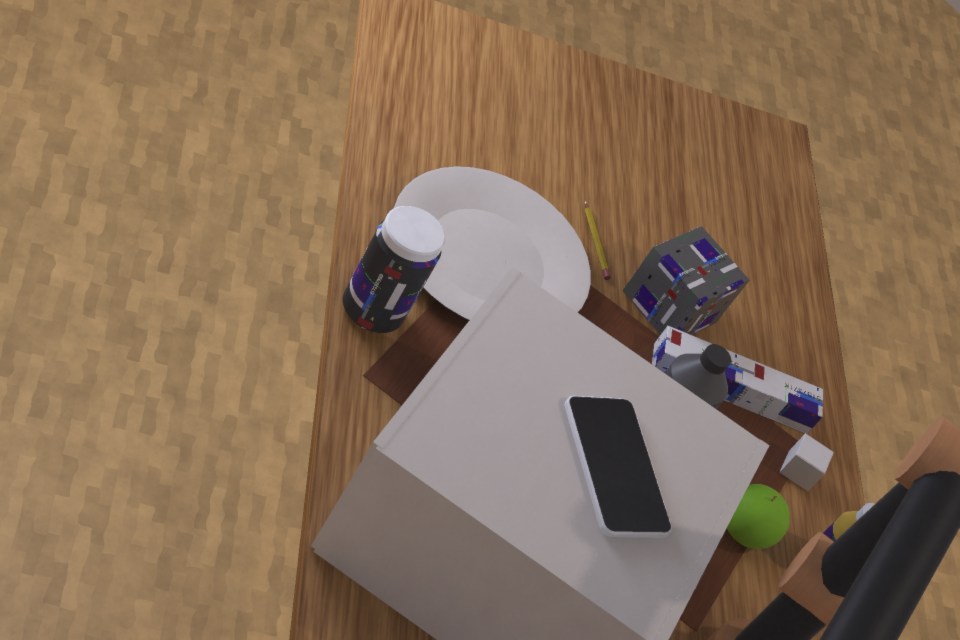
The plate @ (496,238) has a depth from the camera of 1.96 meters.
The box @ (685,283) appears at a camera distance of 1.91 meters.
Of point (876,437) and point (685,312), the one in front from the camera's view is point (685,312).
